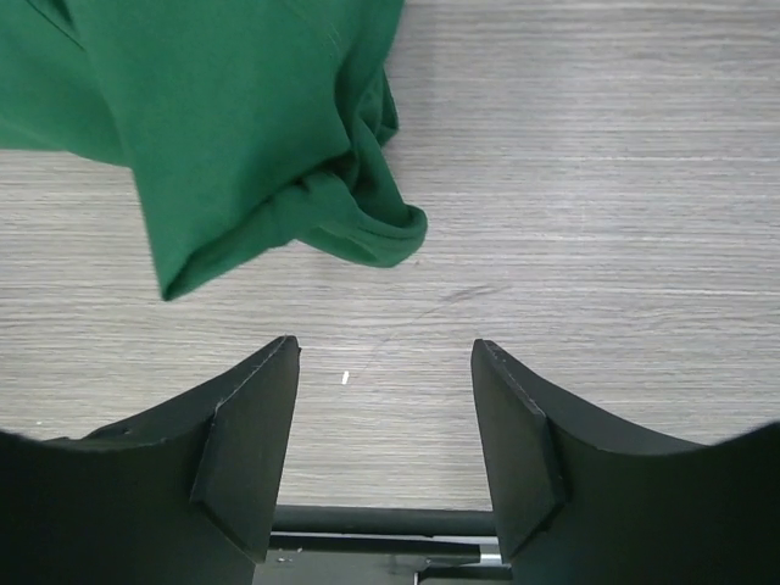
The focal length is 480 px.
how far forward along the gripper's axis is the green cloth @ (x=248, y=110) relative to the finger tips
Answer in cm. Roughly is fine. 6
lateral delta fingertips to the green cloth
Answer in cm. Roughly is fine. left 4
